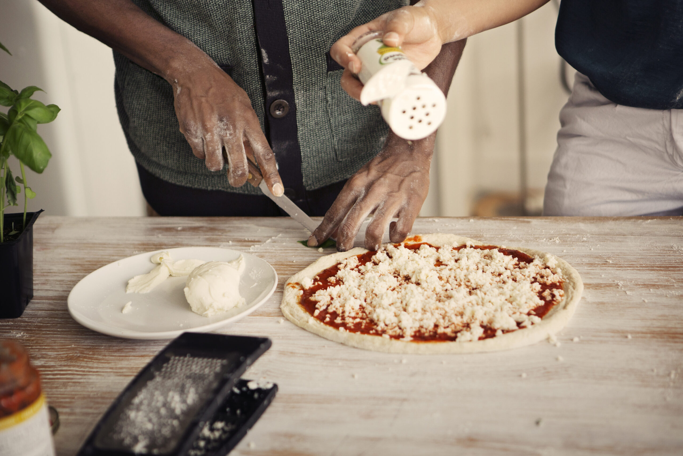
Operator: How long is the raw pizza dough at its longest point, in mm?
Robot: 328 millimeters
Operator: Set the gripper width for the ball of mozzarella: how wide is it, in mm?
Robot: 62 millimeters
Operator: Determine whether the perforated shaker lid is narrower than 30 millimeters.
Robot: no
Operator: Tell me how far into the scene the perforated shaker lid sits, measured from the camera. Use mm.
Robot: 655 millimeters
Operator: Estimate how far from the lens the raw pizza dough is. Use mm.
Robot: 743 millimeters
